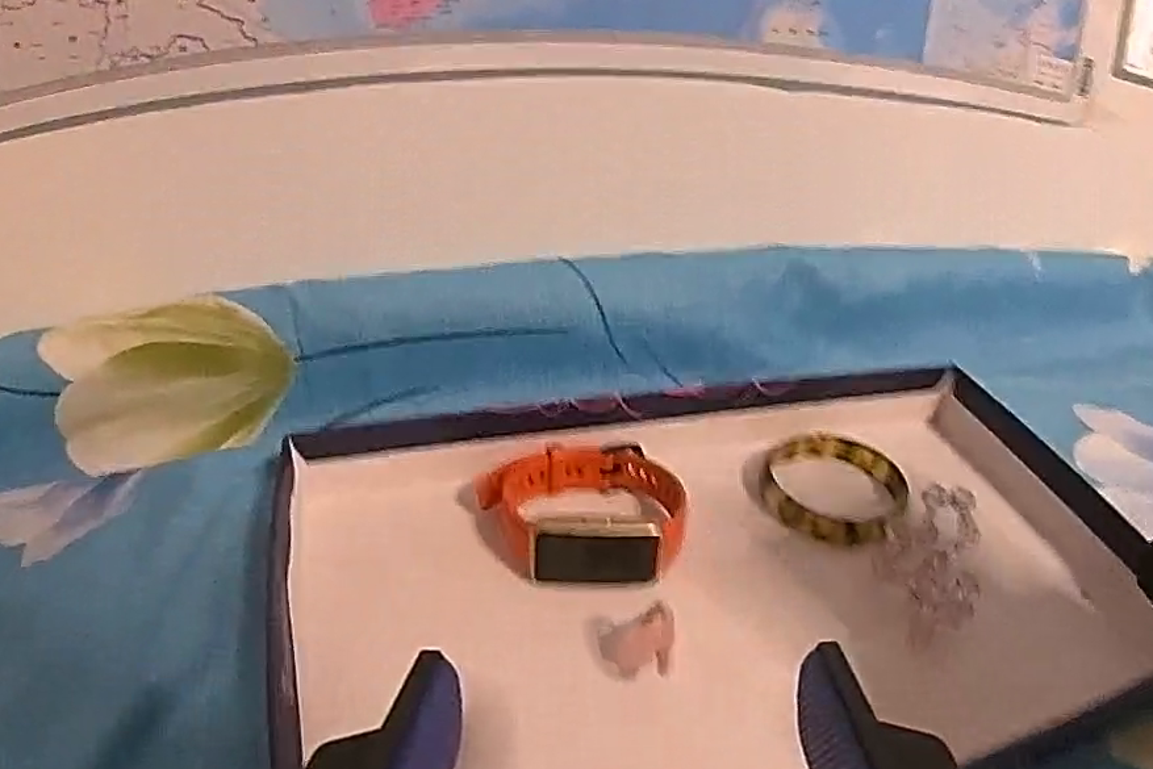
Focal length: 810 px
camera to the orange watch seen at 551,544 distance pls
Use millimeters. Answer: 259 millimeters
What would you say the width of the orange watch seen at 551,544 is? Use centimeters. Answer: 6.9 centimeters
